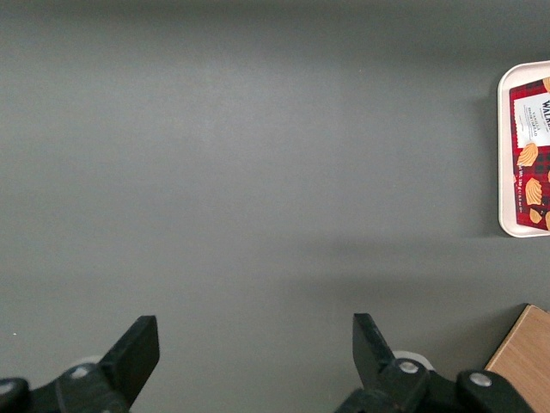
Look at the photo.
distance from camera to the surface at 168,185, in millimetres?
560 millimetres
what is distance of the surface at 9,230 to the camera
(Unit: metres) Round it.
0.59 metres
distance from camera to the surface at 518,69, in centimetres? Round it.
50 centimetres
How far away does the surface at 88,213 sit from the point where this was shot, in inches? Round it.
23 inches
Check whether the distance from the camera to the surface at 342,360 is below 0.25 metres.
No
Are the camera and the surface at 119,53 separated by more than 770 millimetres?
No
